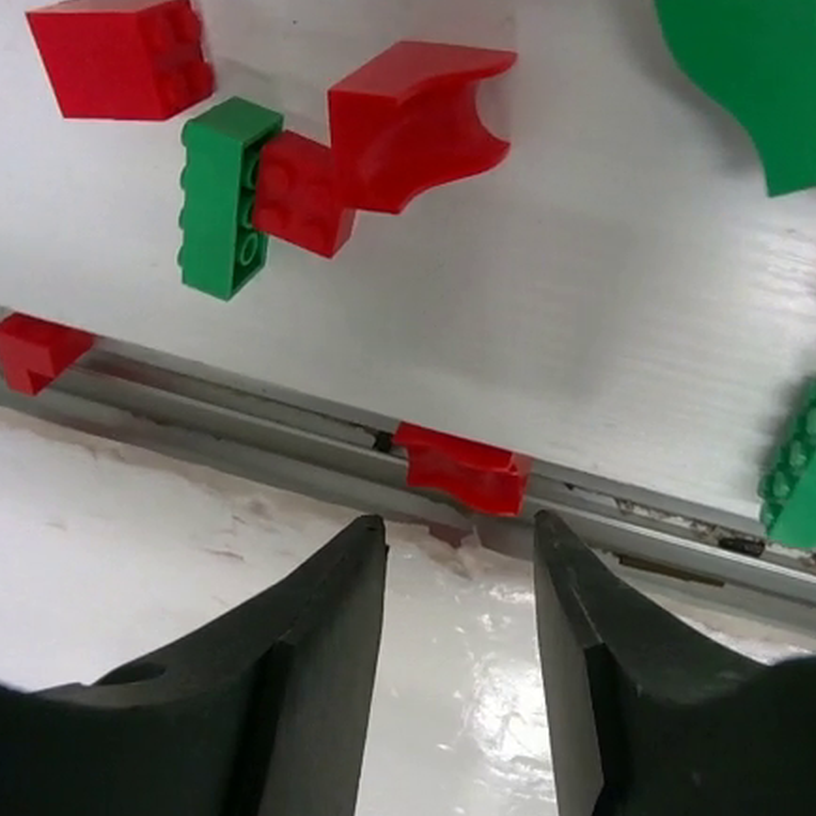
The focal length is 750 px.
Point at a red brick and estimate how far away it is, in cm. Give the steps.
Location: (463, 469)
Edges: (407, 458), (524, 490)
Size in the image = √((524 − 407)² + (490 − 458)²) = 121 px
Actual size ≈ 3.0 cm
Distance = focal length × actual size ÷ size in the image = 750 × 3.0 ÷ 121 = 18.6 cm
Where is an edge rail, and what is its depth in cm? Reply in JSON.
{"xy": [256, 412], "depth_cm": 19.9}
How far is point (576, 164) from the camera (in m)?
0.12
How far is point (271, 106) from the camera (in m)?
0.13
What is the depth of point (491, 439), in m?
0.17
